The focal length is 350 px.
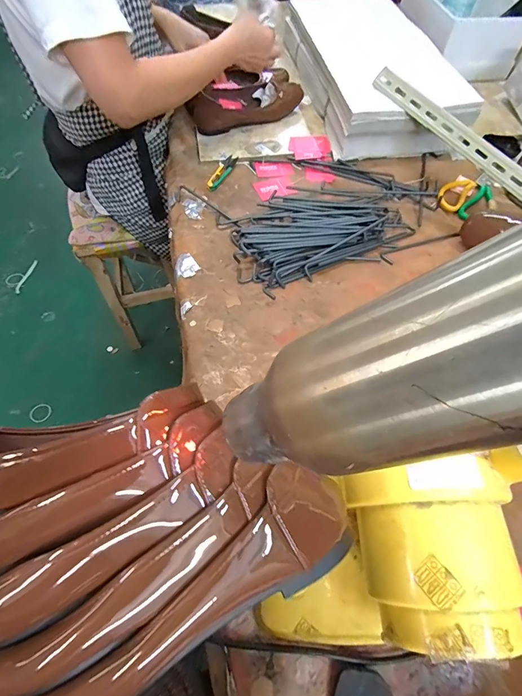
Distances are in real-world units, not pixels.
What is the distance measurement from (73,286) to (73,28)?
3.478ft

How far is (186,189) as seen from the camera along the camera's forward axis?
25.79 inches

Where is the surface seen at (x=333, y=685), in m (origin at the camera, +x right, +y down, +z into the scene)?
(0.070, 0.326, 0.338)

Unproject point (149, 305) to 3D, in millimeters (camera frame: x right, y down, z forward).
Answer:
(-434, -164, 1363)

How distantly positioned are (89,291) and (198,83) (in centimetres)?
98.0

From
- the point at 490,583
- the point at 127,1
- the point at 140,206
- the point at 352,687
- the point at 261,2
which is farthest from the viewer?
the point at 140,206

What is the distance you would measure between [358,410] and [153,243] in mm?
889

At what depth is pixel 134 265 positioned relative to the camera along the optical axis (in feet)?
4.61

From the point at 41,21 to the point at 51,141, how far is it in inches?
13.08

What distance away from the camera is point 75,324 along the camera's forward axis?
1.34 meters

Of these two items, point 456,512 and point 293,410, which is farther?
point 456,512

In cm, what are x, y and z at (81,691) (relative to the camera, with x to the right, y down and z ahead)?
(-8.9, 17.1, 17.4)

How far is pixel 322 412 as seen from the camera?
125mm

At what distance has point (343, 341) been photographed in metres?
0.12

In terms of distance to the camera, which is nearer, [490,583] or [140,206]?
[490,583]

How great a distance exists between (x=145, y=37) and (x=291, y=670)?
942mm

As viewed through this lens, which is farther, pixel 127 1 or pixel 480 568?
pixel 127 1

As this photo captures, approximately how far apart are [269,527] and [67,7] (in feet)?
2.21

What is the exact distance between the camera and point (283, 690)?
34.0 cm

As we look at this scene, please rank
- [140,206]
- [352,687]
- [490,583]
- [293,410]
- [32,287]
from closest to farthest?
1. [293,410]
2. [490,583]
3. [352,687]
4. [140,206]
5. [32,287]

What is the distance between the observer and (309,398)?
12.6cm

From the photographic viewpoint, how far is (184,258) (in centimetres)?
60.4

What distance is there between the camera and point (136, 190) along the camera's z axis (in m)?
0.78
